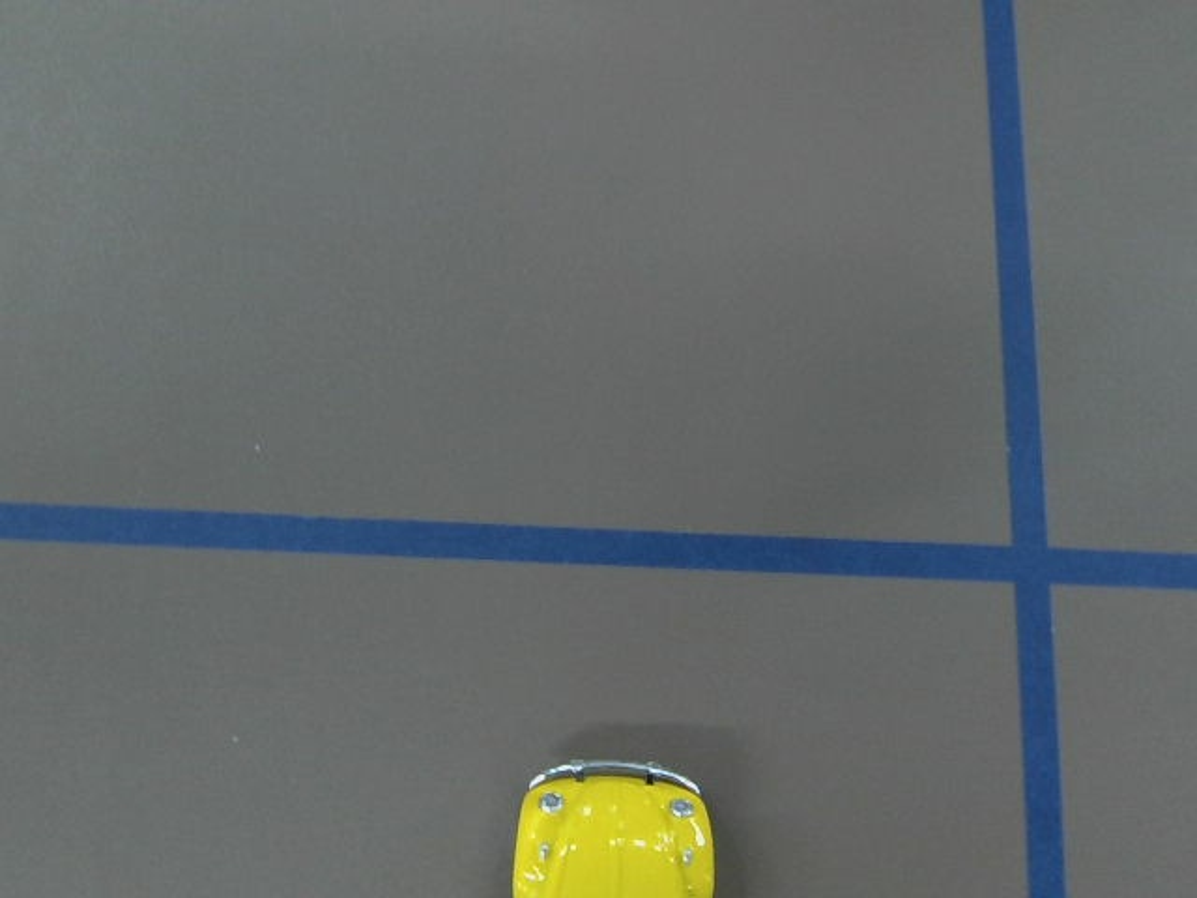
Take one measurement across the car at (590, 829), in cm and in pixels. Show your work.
Real span: about 4.7 cm
Opposite edges: (519, 829), (711, 829)
Span in the image = 711 - 519 = 192 px
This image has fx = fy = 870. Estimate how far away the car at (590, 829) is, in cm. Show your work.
Depth = focal length * real span / span in the image = 870 * 4.7 / 192 = 21.3 cm
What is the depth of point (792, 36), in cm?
27.7
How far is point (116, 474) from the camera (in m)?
0.24
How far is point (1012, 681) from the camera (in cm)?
24.5
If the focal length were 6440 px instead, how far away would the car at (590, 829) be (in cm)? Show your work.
Depth = focal length * real span / span in the image = 6440 * 4.7 / 192 = 157.6 cm
